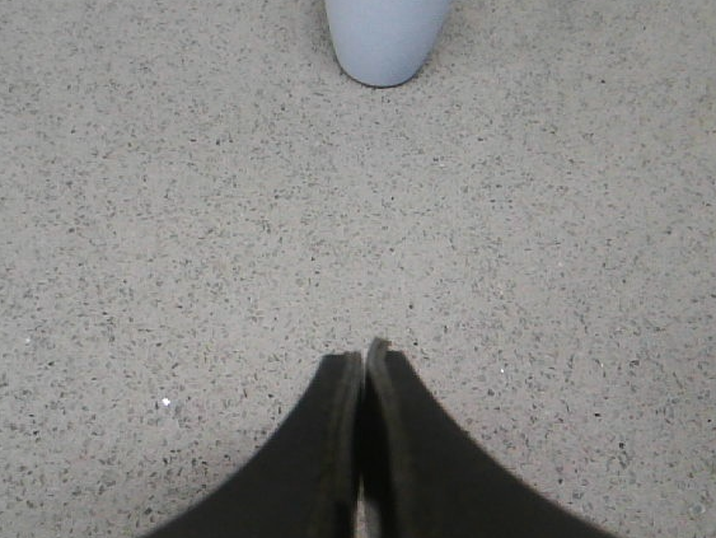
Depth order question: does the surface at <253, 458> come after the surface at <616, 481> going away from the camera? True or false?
False
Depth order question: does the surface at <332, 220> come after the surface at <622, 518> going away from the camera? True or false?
True
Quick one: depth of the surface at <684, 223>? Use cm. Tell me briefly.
Around 34.3cm.
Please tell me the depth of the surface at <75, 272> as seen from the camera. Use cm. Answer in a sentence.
The surface at <75, 272> sits about 30.5cm away.
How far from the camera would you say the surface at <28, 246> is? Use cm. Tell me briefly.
31.0cm or so.
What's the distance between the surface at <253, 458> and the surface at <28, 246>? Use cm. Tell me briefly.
Somewhere around 27.7cm.
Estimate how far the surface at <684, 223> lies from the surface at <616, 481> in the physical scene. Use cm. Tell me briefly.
~15.1cm
